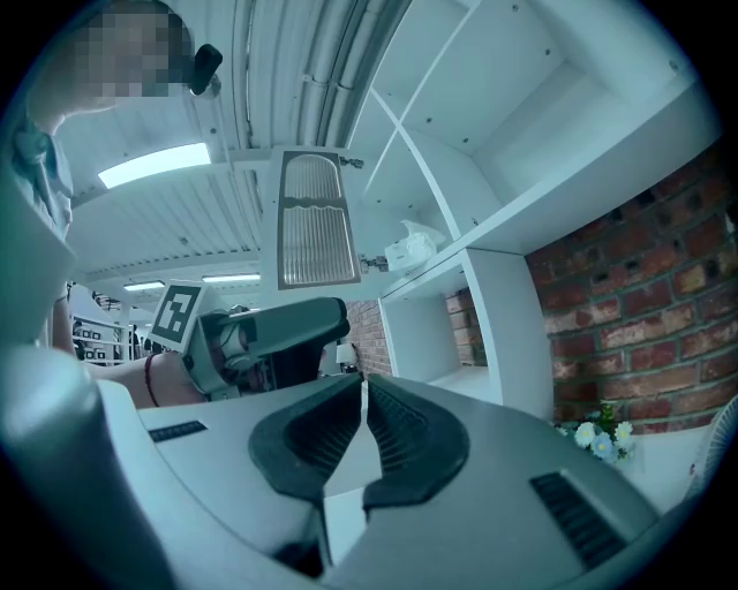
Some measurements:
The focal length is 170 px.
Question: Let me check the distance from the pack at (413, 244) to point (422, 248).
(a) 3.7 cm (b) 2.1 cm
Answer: b

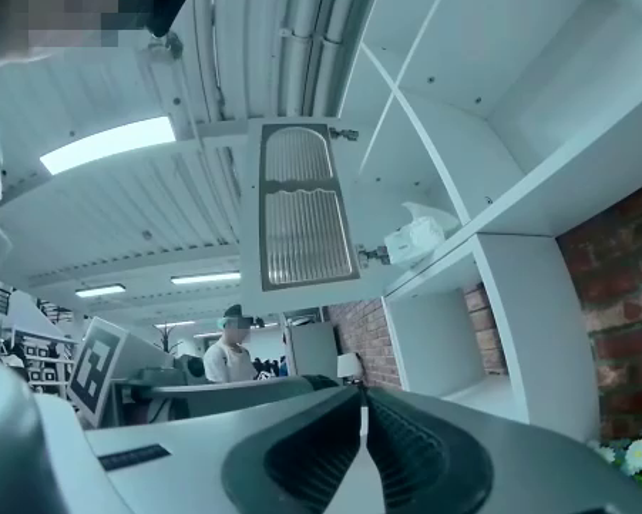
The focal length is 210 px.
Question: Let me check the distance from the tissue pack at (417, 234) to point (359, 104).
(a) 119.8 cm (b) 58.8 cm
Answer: b

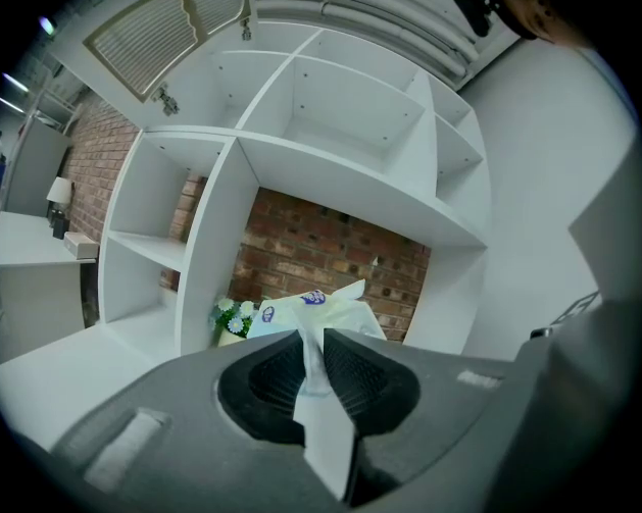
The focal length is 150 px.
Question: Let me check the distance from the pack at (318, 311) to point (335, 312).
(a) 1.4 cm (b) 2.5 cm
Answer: a

